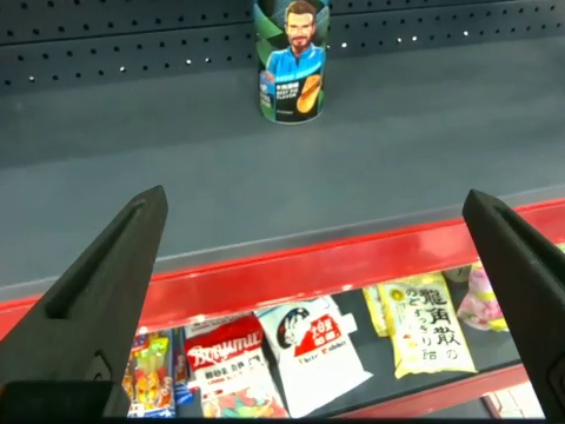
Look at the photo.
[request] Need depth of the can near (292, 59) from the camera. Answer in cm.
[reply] 34.3
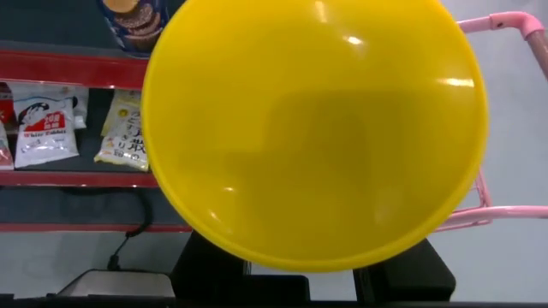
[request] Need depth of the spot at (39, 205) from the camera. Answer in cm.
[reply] 104.1
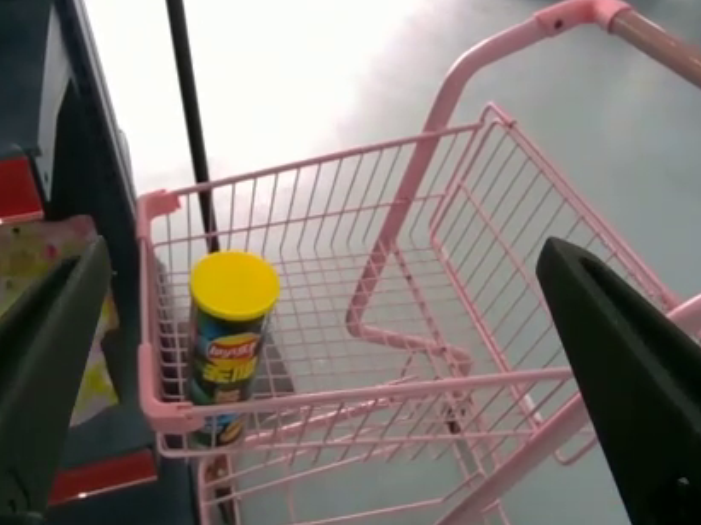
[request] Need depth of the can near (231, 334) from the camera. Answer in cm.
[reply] 40.5
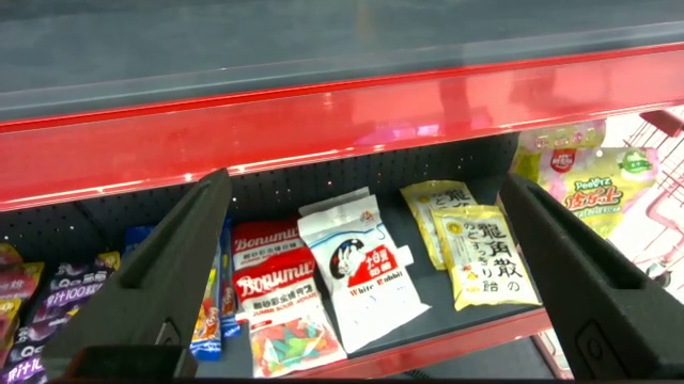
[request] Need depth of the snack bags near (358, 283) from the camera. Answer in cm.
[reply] 52.9
